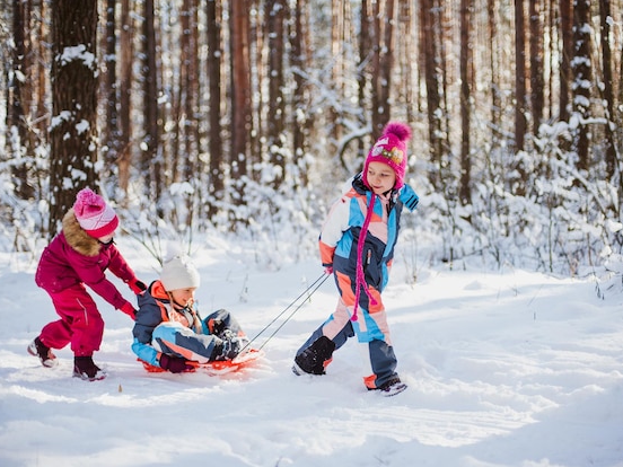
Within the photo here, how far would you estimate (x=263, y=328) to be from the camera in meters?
4.29

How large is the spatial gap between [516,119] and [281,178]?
193 inches

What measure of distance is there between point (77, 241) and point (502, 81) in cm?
2186

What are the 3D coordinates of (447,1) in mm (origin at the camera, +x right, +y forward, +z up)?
(5061, 19680, 8626)

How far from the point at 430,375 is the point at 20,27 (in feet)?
35.5

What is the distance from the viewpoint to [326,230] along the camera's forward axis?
3.16 meters

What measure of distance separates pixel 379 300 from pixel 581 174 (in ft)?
17.1

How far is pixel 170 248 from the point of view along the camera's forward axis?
361 cm

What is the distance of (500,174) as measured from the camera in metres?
6.91

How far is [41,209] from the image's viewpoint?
241 inches

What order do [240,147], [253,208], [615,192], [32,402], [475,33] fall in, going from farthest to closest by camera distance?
[475,33]
[240,147]
[253,208]
[615,192]
[32,402]

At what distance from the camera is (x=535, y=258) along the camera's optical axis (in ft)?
20.3

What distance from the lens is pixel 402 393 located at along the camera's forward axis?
2944 millimetres

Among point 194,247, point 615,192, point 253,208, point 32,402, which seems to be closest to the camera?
point 32,402

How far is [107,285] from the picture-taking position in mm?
3528

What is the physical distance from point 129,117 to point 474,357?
43.2 feet

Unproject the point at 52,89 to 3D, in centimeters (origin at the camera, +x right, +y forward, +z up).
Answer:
(-289, 601, 160)

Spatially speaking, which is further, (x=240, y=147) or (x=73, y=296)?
(x=240, y=147)

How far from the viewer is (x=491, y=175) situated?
19.9 feet

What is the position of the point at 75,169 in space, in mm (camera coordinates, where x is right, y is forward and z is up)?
(-2596, 5919, 700)

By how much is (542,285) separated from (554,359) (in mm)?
1619

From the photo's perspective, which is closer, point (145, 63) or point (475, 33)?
point (145, 63)
